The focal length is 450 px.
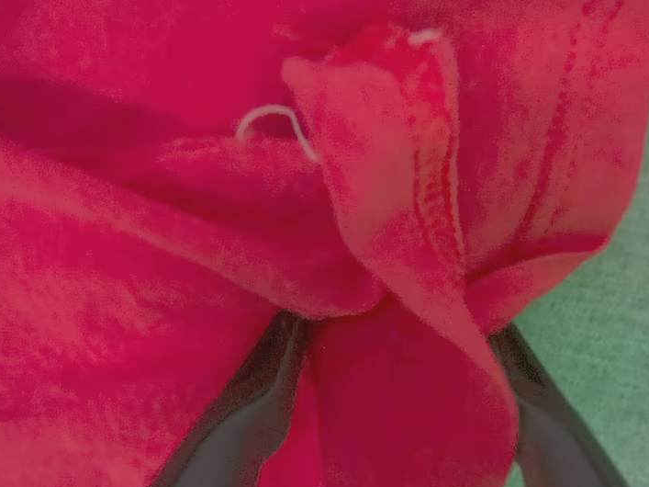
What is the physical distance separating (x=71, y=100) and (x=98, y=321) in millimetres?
47

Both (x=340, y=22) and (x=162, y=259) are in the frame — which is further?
(x=162, y=259)

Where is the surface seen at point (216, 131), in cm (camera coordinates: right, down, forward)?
(-2.1, -2.2, 9.2)

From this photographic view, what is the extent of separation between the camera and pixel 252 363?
0.289ft

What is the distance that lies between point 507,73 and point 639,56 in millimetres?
23

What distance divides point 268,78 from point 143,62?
0.026m

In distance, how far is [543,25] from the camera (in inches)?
2.90

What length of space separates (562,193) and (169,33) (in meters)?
0.080

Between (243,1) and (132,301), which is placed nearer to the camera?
(243,1)

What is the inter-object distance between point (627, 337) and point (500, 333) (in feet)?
0.092

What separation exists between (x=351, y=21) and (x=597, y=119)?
48 mm

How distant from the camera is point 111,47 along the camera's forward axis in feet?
0.306

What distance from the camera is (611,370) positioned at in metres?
0.088

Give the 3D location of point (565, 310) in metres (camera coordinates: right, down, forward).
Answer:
(0.050, 0.014, 0.088)

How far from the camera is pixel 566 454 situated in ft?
0.211

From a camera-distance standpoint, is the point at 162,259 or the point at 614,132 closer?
the point at 614,132

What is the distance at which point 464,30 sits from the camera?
0.077 meters

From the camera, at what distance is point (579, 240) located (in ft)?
0.270

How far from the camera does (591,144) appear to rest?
0.077m

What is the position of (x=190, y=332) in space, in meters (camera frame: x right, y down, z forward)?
(-0.029, 0.019, 0.103)

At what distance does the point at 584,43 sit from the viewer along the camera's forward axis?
0.073 m
